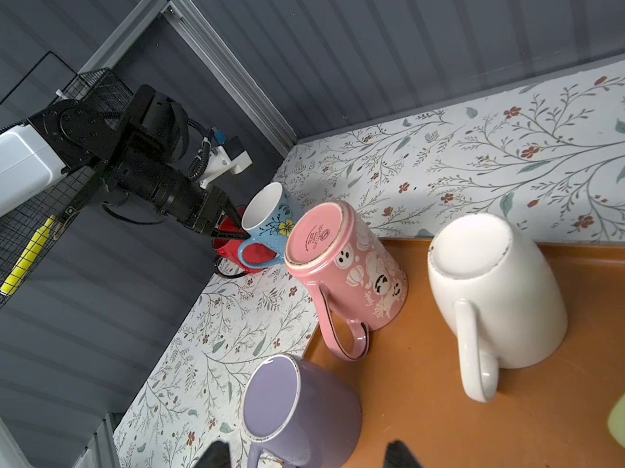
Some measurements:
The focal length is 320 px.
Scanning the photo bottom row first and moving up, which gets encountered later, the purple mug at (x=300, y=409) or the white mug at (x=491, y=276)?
The white mug.
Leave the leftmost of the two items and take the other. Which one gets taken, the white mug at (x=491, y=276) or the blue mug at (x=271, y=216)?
The white mug.
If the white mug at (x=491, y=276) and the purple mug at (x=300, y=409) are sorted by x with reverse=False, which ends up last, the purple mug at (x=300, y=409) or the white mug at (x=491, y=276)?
The white mug.
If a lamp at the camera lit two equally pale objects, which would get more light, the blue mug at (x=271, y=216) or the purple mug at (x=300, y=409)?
The purple mug.
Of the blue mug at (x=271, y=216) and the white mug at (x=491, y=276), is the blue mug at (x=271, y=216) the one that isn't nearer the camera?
Yes.
